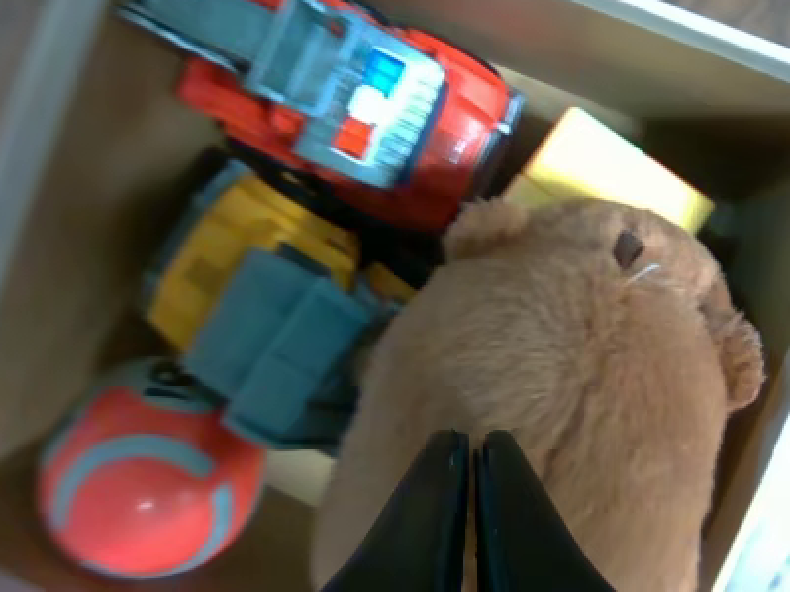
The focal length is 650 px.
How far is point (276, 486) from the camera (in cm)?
24.4
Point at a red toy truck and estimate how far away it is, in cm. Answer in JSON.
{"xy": [351, 78], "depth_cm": 16.3}
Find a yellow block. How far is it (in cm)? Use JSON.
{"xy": [618, 177], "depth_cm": 18.1}
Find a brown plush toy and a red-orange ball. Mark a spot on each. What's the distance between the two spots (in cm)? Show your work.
Brown plush toy: pixel (577, 355), depth ≈ 10.9 cm
Red-orange ball: pixel (149, 486), depth ≈ 16.7 cm
Gap in the image plane ≈ 11.1 cm
Depth gap = 16.7 − 10.9 = 5.8 cm
Distance = √(gap in the image plane² + depth gap²) = √(11.1² + 5.8²) = 12.5 cm
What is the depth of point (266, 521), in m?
0.23
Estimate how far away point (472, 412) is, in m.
0.10
